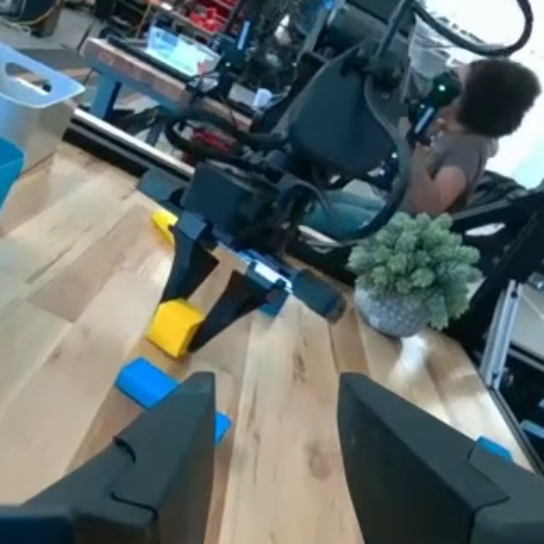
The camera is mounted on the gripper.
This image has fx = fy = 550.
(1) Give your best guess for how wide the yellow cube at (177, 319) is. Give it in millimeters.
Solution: 32
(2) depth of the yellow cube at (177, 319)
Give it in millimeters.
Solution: 407
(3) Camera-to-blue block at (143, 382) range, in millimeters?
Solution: 350
